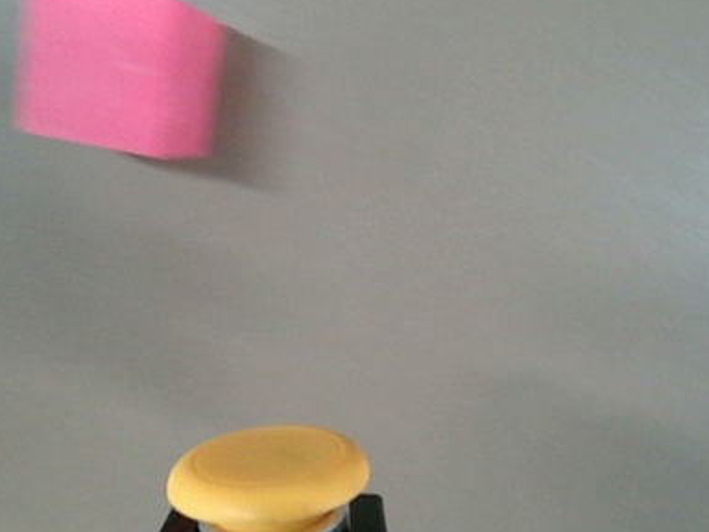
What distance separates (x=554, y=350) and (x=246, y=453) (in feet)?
0.732

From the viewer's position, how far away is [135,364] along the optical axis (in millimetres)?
352

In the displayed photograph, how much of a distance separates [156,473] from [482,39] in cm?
26.2

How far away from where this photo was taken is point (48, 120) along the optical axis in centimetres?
27.2

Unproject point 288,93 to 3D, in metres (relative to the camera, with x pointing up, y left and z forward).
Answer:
(0.076, 0.029, 0.319)

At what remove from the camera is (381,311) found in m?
0.333

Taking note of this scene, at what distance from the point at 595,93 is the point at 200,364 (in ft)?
0.714

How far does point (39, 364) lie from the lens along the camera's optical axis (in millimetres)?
358

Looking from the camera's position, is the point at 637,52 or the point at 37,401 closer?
the point at 637,52

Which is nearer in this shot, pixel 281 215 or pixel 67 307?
pixel 281 215

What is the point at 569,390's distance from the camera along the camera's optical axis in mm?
329

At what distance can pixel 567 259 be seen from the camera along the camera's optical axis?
1.046 feet

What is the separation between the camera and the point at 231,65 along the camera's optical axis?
0.319m

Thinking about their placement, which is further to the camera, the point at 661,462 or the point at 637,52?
the point at 661,462

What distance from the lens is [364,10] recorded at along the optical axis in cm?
30.9

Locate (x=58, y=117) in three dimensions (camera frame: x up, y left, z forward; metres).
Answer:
(0.057, 0.114, 0.271)

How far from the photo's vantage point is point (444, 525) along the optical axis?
0.348m

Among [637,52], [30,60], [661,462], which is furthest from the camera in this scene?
[661,462]

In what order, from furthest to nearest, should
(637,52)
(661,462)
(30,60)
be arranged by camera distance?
(661,462), (637,52), (30,60)

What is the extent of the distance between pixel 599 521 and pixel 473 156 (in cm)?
18.2

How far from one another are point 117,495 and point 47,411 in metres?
0.058

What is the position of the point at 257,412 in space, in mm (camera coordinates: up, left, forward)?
(-72, 48, 349)
